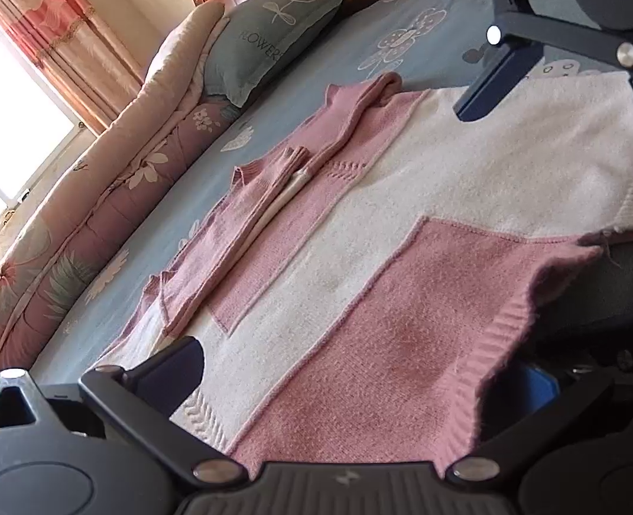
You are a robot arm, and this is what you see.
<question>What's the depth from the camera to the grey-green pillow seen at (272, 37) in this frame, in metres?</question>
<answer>0.940 m</answer>
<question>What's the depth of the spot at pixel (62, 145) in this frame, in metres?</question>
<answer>2.209 m</answer>
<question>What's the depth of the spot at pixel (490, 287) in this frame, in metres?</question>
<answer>0.198 m</answer>
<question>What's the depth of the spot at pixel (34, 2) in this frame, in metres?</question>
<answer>1.842 m</answer>
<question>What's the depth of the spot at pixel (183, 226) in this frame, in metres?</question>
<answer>0.663 m</answer>
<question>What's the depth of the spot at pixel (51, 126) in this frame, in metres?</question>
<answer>2.205 m</answer>
